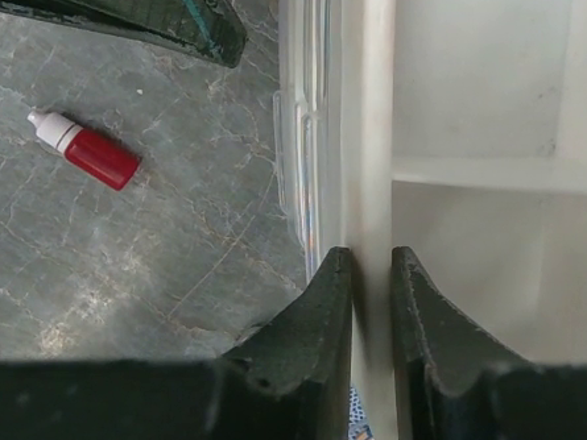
> As the camera sees it, are both 'the gripper isn't right of the red bottle at pixel <89, 150>' and 'the red bottle at pixel <89, 150> isn't left of the gripper' true?
no
> Suppose the red bottle at pixel <89, 150> stays put and the gripper edges left from the camera's view. Does the gap between them shrink?
yes
